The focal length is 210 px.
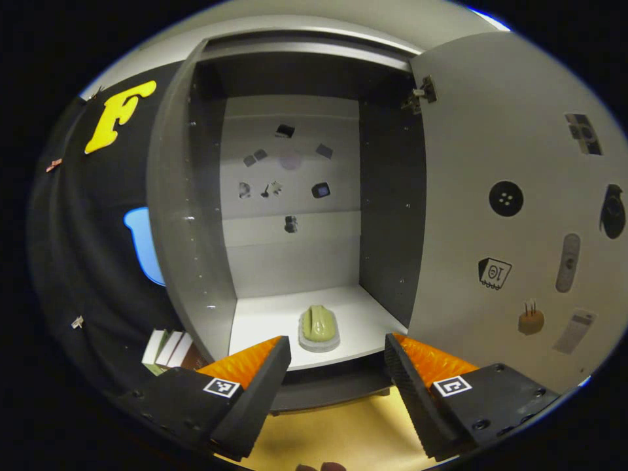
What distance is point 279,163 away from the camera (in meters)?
0.49

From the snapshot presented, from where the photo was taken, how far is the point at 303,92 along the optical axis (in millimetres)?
432

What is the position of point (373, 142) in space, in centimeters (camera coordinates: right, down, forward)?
(13.6, -25.1, 43.7)

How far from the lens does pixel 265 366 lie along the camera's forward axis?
0.332 ft

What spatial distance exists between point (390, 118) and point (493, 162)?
0.28 metres

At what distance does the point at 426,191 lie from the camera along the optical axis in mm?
288

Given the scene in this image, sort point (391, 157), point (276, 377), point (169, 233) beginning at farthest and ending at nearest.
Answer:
1. point (391, 157)
2. point (169, 233)
3. point (276, 377)

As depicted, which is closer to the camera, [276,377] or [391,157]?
[276,377]

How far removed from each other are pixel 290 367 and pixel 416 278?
0.28 m

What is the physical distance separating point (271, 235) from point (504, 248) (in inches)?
18.81

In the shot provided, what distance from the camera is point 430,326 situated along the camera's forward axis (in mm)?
264

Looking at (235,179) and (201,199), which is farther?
(235,179)

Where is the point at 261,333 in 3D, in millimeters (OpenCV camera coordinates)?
(-114, 226, 379)

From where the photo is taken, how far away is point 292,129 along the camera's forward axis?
475 millimetres

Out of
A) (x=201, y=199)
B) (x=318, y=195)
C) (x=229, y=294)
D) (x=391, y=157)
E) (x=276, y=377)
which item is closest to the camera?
(x=276, y=377)

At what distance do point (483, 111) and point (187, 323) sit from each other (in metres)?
0.47

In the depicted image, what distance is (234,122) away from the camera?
0.43 metres

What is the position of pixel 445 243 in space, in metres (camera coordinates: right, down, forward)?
(0.177, 0.012, 0.242)

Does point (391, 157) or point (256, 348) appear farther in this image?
point (391, 157)

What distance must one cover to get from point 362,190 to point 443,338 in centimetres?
43.5

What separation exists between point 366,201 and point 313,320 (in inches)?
13.70

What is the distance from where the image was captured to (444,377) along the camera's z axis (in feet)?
0.22

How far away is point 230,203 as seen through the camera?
484mm
